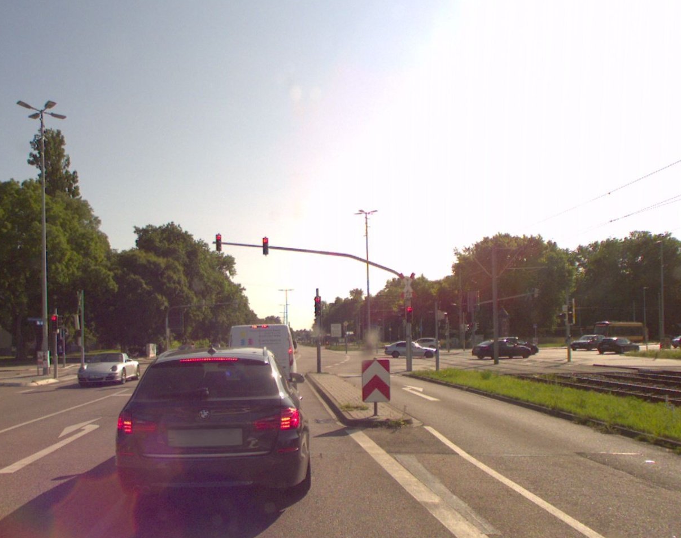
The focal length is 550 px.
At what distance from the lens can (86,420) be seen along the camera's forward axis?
10099 mm

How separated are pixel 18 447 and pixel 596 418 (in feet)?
32.7

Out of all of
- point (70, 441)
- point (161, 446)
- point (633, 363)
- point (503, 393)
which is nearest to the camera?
point (161, 446)

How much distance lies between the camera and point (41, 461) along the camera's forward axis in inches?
258

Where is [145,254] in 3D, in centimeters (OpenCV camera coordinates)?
(-2181, -162, 5808)

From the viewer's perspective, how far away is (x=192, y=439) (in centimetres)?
440

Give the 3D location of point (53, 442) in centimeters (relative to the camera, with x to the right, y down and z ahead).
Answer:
(-457, 267, 784)

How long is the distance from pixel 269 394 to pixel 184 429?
80cm

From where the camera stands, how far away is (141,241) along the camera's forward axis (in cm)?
6581

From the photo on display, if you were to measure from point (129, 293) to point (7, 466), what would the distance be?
164ft

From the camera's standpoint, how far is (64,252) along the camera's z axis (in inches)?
1758

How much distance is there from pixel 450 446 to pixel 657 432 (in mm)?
3350

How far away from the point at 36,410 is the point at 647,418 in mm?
13025

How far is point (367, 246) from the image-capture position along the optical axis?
56.7 m

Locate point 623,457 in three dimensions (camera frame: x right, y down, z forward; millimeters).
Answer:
(3575, 2447, 7530)

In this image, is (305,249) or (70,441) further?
(305,249)

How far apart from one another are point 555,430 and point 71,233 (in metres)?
50.7

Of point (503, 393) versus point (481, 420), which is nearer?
point (481, 420)

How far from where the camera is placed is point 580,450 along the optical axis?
25.9 feet

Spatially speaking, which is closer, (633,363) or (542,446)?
(542,446)

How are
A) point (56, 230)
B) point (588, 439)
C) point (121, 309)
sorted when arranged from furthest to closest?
point (121, 309), point (56, 230), point (588, 439)

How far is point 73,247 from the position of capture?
175 feet

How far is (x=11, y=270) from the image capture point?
4845cm
